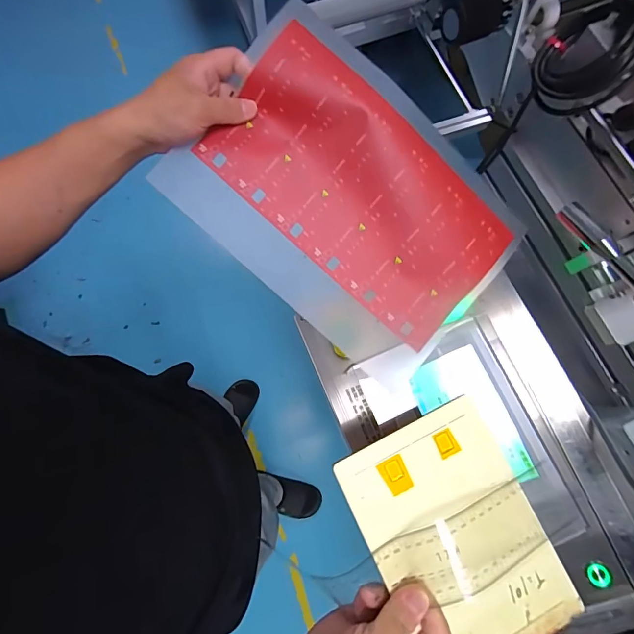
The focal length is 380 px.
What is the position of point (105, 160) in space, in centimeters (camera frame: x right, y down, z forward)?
(-19.5, -14.5, 33.9)

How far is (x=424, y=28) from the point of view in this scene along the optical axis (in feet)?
3.965

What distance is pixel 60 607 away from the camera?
1.032 ft

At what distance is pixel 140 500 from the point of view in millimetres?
365

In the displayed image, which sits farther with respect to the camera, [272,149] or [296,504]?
[296,504]

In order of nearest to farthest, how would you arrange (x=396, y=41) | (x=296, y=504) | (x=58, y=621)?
(x=58, y=621) < (x=296, y=504) < (x=396, y=41)

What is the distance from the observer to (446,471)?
337mm

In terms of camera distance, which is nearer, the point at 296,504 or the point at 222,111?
the point at 222,111

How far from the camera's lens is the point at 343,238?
0.388 m

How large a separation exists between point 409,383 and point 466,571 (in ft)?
0.672

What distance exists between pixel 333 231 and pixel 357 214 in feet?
0.096

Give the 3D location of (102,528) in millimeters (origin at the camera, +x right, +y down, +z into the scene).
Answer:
(-192, 187, 347)

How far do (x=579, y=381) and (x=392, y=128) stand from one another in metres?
0.415

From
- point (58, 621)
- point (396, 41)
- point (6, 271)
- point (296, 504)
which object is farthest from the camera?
point (396, 41)

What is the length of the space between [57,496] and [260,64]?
1.401 ft

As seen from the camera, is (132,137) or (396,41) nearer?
(132,137)

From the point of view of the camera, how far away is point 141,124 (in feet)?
1.062

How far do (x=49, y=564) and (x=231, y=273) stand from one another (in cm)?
136.3

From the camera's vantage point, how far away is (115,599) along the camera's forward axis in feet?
1.079

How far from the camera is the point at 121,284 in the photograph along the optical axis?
1523 mm

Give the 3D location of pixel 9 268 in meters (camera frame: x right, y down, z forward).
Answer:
(-0.308, -0.049, 0.371)

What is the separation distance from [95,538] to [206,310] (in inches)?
53.41

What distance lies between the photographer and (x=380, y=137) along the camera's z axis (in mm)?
357
